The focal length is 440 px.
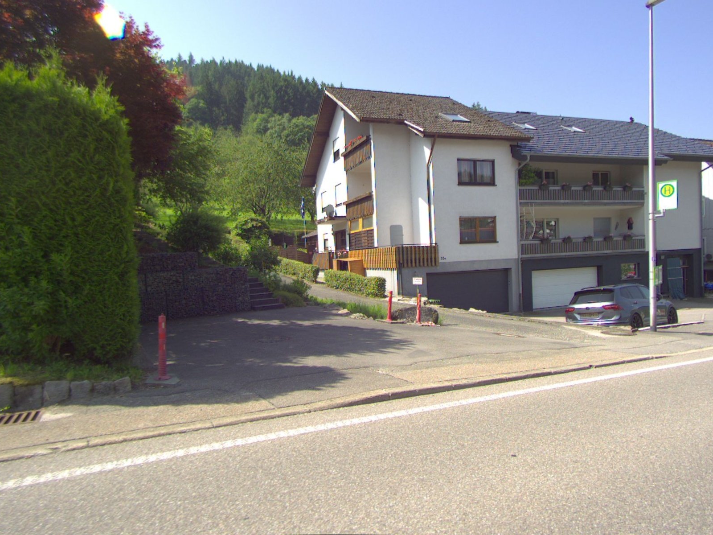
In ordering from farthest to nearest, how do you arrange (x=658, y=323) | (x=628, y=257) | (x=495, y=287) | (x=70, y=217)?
(x=628, y=257)
(x=495, y=287)
(x=658, y=323)
(x=70, y=217)

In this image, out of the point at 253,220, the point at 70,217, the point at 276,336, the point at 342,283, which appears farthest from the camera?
the point at 253,220

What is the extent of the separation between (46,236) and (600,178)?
100ft

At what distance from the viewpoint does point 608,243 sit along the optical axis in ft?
83.8

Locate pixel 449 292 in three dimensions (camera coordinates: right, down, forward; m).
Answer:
(4.62, 1.18, 22.10)

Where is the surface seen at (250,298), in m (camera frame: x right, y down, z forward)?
(-3.28, 0.90, 13.44)

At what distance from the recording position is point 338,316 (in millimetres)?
11565

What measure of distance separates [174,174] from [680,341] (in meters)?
14.9

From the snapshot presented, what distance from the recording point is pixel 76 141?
529cm

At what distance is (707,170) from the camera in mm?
34671

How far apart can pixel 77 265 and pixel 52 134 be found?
5.03 feet

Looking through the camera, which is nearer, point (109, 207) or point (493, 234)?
point (109, 207)

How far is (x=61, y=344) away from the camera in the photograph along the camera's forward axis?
17.9 ft

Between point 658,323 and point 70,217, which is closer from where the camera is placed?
point 70,217

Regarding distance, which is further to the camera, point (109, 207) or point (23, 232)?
point (109, 207)

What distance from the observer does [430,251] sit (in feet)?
69.5

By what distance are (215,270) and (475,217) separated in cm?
1427

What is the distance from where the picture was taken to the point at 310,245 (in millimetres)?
34442

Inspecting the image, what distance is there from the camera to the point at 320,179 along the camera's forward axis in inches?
1199

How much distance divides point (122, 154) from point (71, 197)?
0.89 m

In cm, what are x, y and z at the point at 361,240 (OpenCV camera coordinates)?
(23, -141, 2400)

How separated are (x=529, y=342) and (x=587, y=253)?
1898 cm

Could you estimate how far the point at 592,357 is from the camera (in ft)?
24.2
